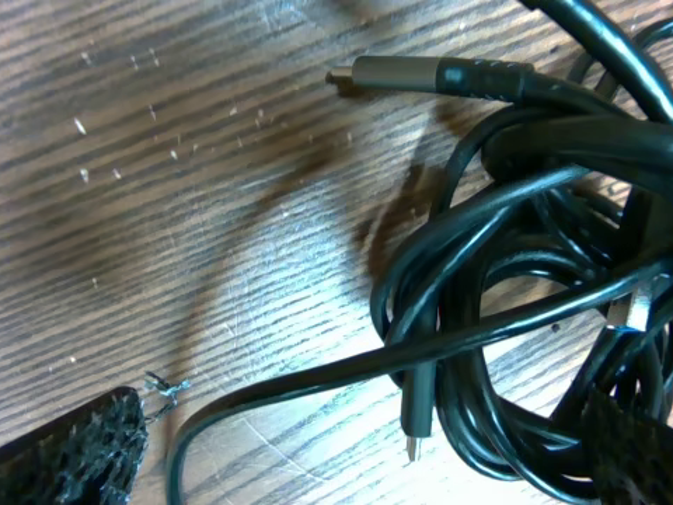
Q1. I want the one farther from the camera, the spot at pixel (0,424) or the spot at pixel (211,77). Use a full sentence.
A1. In this photo, of the spot at pixel (0,424) and the spot at pixel (211,77), the more distant one is the spot at pixel (0,424).

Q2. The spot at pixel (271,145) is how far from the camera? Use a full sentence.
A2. The distance from the camera to the spot at pixel (271,145) is 111 mm.

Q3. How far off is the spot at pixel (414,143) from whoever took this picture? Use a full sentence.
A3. The spot at pixel (414,143) has a depth from the camera of 115 mm.

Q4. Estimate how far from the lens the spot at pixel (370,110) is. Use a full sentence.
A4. In this image, the depth of the spot at pixel (370,110) is roughly 111 mm.

